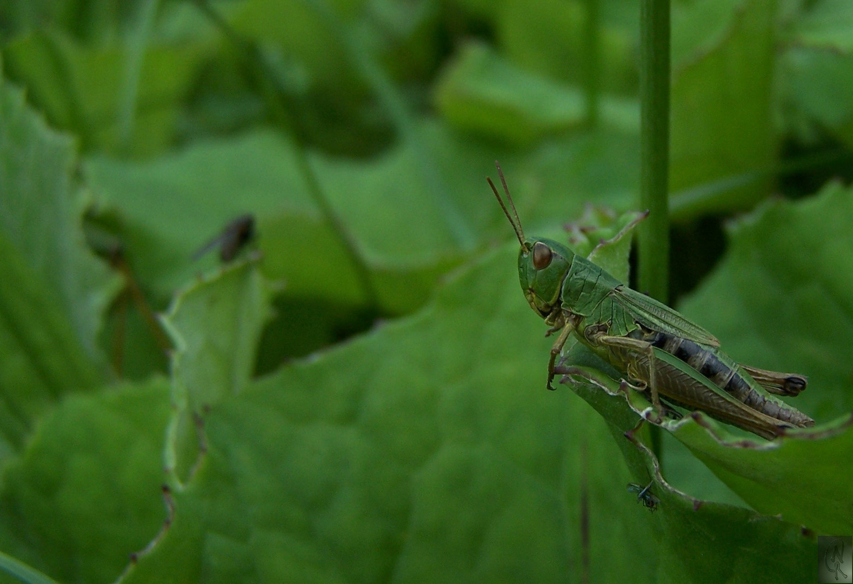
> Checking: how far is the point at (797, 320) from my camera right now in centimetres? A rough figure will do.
The camera is 8 centimeters from the point at (797, 320).
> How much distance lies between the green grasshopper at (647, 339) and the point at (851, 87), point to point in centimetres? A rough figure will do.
About 4 centimeters apart.
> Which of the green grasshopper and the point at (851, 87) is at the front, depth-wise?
The green grasshopper, I think.
